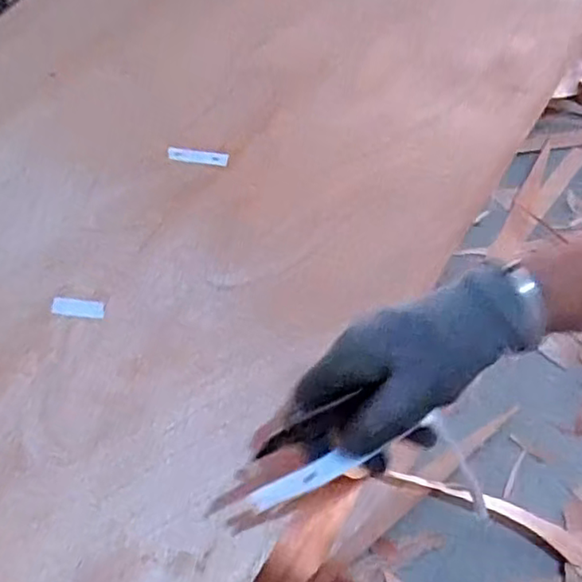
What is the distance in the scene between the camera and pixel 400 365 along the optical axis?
337 mm

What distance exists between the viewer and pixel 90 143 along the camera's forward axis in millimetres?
556

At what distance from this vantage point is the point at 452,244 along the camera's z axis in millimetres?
514

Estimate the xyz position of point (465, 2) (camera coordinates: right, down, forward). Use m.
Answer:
(0.179, -0.296, 0.648)

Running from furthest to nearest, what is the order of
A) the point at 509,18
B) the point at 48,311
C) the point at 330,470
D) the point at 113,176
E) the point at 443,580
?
the point at 443,580 > the point at 509,18 > the point at 113,176 > the point at 48,311 > the point at 330,470

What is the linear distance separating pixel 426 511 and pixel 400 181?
2.726 ft

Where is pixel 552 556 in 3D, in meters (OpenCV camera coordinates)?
(0.466, 0.474, 1.144)

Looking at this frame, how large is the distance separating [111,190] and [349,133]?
0.212 meters

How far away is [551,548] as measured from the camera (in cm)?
115.4

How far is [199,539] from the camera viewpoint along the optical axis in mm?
393

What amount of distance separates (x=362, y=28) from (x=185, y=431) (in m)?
0.452

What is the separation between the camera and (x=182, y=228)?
0.510m

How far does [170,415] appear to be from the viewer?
430 mm

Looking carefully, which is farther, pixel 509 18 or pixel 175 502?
pixel 509 18

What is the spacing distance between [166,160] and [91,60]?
138 millimetres

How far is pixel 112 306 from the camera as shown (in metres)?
0.472

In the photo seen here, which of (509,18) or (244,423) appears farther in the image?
(509,18)

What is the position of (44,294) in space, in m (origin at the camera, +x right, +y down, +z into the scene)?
(-0.187, 0.003, 0.480)

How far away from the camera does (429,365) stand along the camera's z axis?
333mm

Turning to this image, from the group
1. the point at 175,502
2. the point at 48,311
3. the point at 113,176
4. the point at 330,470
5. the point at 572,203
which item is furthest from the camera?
the point at 572,203

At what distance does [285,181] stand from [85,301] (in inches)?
7.30

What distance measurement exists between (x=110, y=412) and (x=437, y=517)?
90.9cm
